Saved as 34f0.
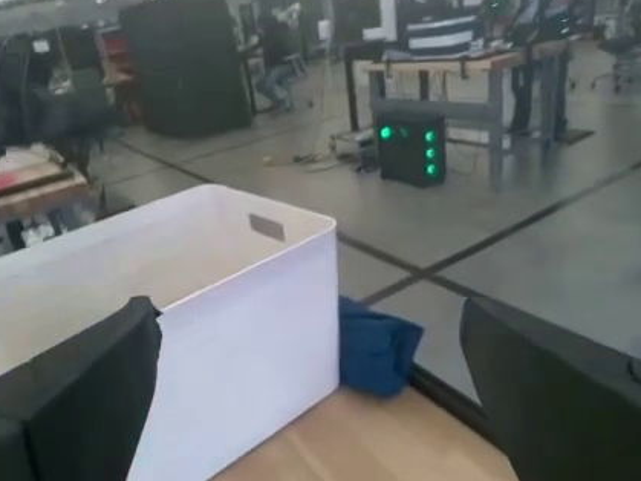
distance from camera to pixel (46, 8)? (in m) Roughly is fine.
4.8

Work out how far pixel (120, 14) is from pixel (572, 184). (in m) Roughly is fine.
4.5

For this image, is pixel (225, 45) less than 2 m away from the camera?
No.

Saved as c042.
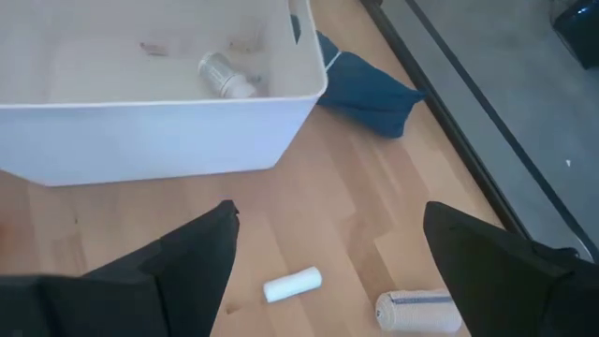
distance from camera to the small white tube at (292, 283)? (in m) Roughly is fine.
0.4

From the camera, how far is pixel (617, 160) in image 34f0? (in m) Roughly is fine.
3.5

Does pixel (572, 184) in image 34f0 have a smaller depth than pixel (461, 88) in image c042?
No.

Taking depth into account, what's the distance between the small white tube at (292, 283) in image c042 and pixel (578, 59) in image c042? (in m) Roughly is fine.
2.9

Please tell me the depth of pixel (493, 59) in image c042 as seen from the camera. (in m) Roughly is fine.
2.0

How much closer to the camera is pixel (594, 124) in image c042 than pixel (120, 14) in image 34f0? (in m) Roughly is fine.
3.0

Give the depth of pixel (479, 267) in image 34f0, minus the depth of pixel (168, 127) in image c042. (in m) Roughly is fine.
2.2

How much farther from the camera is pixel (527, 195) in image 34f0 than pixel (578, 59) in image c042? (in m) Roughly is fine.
1.0

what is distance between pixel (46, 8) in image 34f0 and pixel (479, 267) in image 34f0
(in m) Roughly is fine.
4.9

